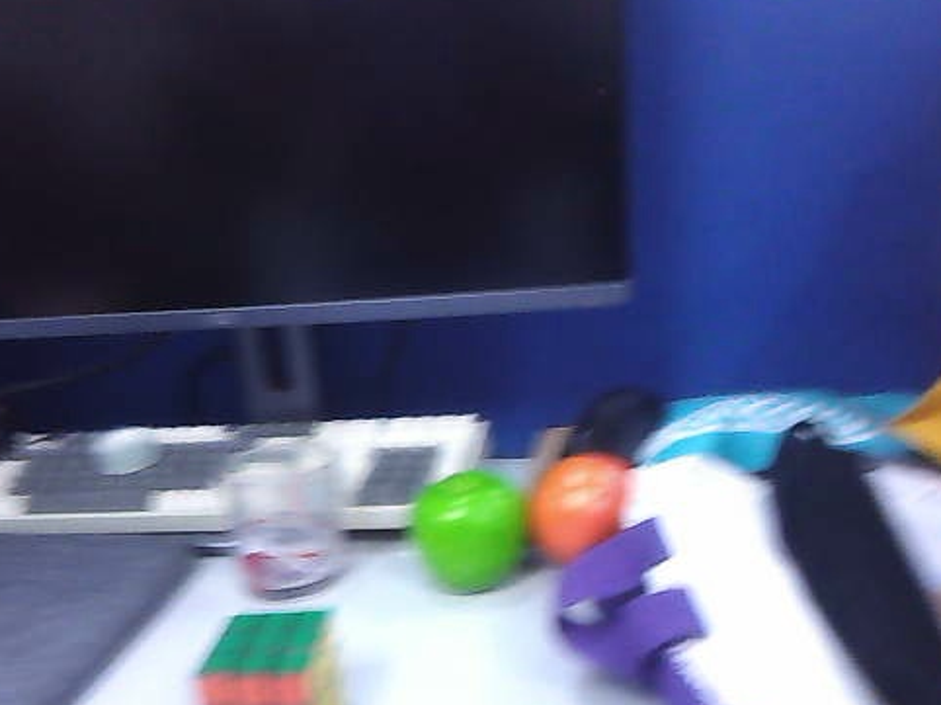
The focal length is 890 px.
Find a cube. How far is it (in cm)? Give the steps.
Location: (270, 690)
Edge pixels: (198, 697), (335, 689)
Size in the image = √((335 - 198)² + (697 - 689)²) = 137 px
Physical size ≈ 6.9 cm
Depth = focal length · physical size / size in the image = 890 · 6.9 / 137 = 44.8 cm
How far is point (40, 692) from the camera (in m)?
0.501
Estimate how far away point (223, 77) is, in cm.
62.6
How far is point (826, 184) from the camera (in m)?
0.687
